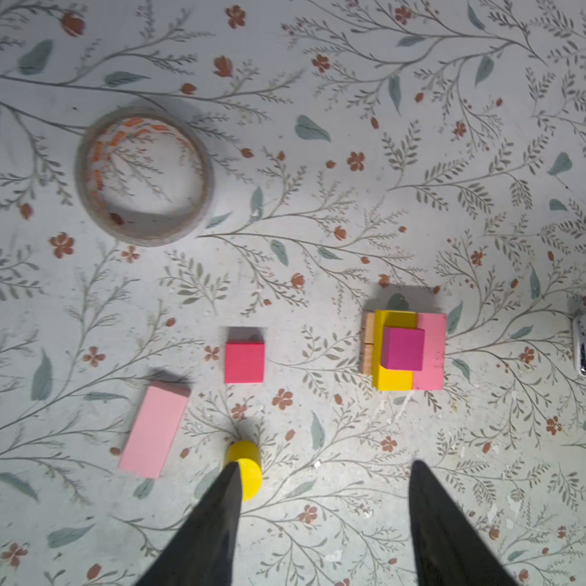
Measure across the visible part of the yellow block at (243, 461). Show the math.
Actual span ≈ 3.7 cm
Edge pixels: (234, 444), (259, 489)
Span in the image = √((259 − 234)² + (489 − 444)²) = 51 px
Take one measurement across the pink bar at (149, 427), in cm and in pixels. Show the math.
Actual span ≈ 2.9 cm
Edge pixels: (135, 422), (174, 437)
Span in the image = √((174 − 135)² + (437 − 422)²) = 42 px
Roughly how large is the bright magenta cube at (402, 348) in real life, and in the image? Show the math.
Actual span ≈ 3.3 cm
Edge pixels: (382, 347), (423, 350)
Span in the image = √((423 − 382)² + (350 − 347)²) = 41 px
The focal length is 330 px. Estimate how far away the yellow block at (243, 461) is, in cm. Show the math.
Distance = focal length × actual span ÷ span in the image = 330 × 3.7 ÷ 51 = 23.9 cm
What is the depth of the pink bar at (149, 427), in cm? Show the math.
Distance = focal length × actual span ÷ span in the image = 330 × 2.9 ÷ 42 = 22.8 cm
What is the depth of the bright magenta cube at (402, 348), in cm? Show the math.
Distance = focal length × actual span ÷ span in the image = 330 × 3.3 ÷ 41 = 26.6 cm
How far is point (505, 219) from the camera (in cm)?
32.1
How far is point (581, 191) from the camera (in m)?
0.341
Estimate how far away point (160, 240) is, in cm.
23.2
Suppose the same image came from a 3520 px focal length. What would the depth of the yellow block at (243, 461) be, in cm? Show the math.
Distance = focal length × actual span ÷ span in the image = 3520 × 3.7 ÷ 51 = 255.4 cm
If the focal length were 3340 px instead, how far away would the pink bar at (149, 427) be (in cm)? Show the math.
Distance = focal length × actual span ÷ span in the image = 3340 × 2.9 ÷ 42 = 230.6 cm
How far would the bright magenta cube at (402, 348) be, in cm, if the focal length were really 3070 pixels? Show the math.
Distance = focal length × actual span ÷ span in the image = 3070 × 3.3 ÷ 41 = 247.1 cm
